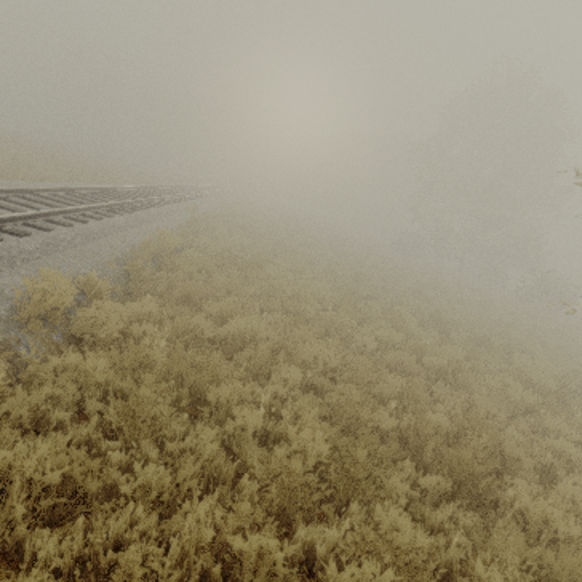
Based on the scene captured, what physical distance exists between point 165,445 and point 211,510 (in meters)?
1.24

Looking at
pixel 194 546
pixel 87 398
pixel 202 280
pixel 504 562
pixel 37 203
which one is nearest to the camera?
pixel 194 546

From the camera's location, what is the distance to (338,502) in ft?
16.7

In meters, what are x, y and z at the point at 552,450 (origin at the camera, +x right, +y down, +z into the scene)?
(4.05, 2.45, 7.61)

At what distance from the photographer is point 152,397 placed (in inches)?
203

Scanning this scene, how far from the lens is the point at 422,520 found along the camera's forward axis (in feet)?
17.2

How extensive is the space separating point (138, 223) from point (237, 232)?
25.5 ft

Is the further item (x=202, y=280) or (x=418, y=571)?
(x=202, y=280)

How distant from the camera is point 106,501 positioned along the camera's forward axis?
452 cm

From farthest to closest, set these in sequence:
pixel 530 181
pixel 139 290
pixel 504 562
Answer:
pixel 530 181 > pixel 139 290 > pixel 504 562

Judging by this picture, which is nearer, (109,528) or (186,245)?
(109,528)

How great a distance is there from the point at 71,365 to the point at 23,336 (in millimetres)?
881

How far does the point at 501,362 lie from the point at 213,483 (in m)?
10.2

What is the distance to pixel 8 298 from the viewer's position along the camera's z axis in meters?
6.92

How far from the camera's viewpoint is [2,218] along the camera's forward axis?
31.6 feet

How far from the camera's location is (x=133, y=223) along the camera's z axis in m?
15.8

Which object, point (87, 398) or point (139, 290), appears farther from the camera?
point (139, 290)

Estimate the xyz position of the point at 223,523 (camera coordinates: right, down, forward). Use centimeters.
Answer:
(-49, 175, 400)

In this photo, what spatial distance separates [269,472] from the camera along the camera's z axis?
16.4 ft
